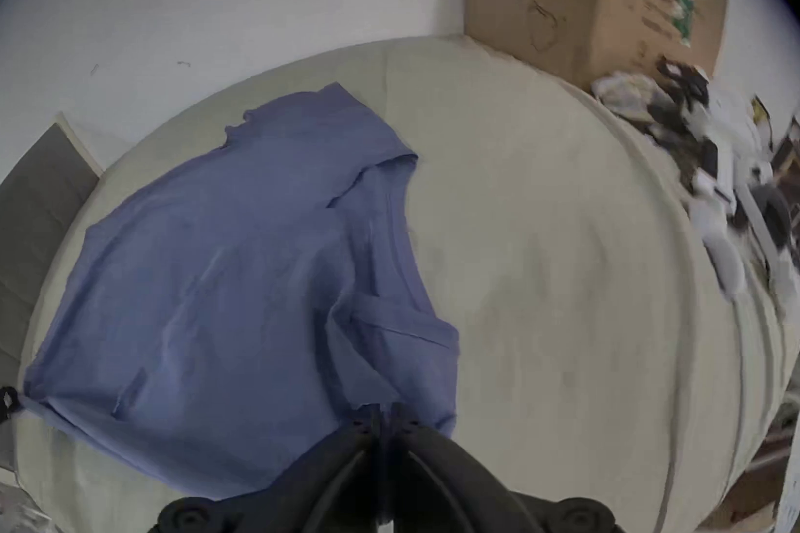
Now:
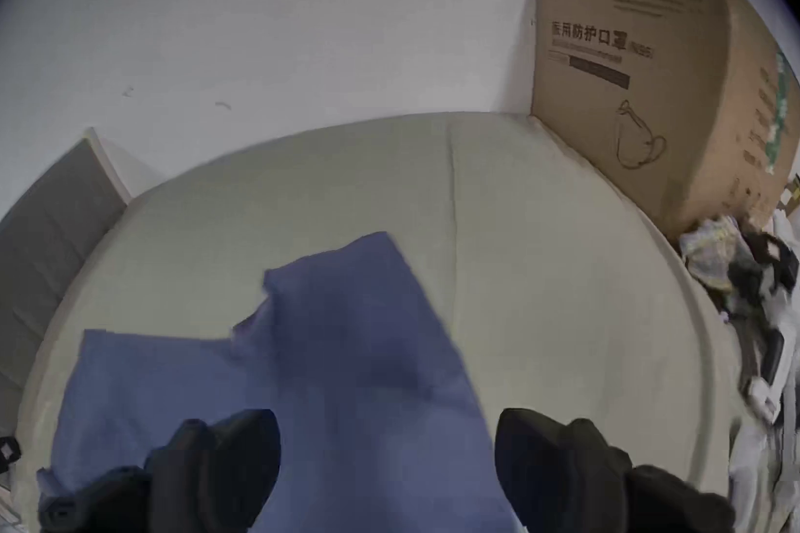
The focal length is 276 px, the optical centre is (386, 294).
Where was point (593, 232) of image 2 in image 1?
[506, 84]
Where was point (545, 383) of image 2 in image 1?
[464, 144]
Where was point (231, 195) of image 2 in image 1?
[202, 122]
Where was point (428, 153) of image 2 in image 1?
[367, 62]
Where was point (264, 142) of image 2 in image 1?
[226, 89]
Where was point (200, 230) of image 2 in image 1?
[179, 147]
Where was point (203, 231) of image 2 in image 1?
[182, 146]
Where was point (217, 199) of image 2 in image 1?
[190, 128]
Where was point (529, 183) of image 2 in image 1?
[451, 65]
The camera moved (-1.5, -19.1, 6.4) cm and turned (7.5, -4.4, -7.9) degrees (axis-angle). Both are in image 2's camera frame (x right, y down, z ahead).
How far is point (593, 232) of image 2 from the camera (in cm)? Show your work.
Same point in image 1: (506, 84)
Lens distortion: too large to triangulate
Depth ~ 31.4 cm
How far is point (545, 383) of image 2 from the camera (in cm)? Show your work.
Same point in image 1: (464, 144)
Lens distortion: too large to triangulate
Depth ~ 20.9 cm
